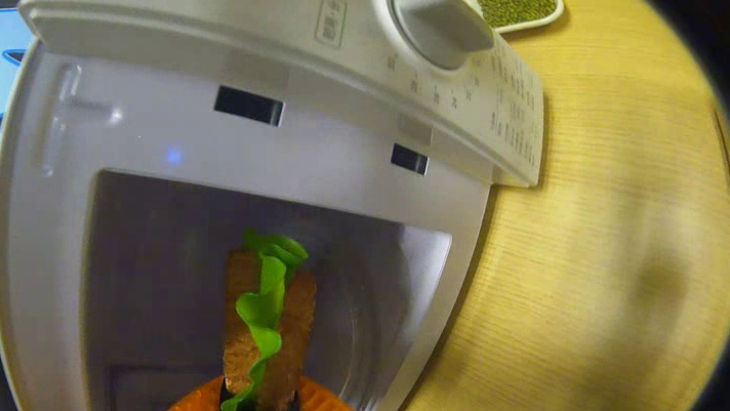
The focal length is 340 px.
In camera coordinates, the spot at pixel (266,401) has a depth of 94 millimetres.
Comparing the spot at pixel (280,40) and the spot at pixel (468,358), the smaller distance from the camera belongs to the spot at pixel (280,40).
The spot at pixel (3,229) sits 45 millimetres from the camera.
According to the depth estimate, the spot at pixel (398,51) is 91 millimetres from the camera.
